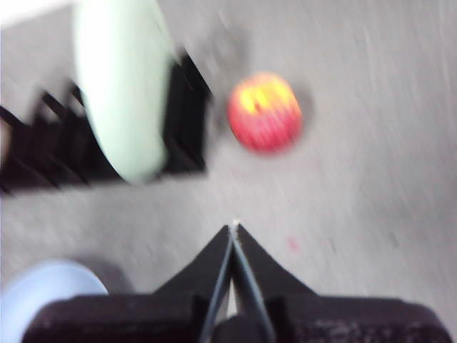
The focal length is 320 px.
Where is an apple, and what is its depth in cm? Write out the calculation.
Pixel: (265, 111)
Opposite edges: (231, 130), (296, 100)
Apparent span = √((296 - 231)² + (130 - 100)²) = 72 px
Physical span ≈ 7.4 cm
Depth = focal length × physical span / apparent span = 320 × 7.4 / 72 = 32.9 cm
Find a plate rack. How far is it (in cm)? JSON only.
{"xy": [63, 153], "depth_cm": 39.9}
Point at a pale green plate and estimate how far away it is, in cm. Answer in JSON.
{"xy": [122, 93], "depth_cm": 25.0}
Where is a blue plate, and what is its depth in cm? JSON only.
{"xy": [46, 296], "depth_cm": 36.9}
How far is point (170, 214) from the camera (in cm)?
37.1
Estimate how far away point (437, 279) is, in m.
0.263
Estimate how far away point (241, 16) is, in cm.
47.0
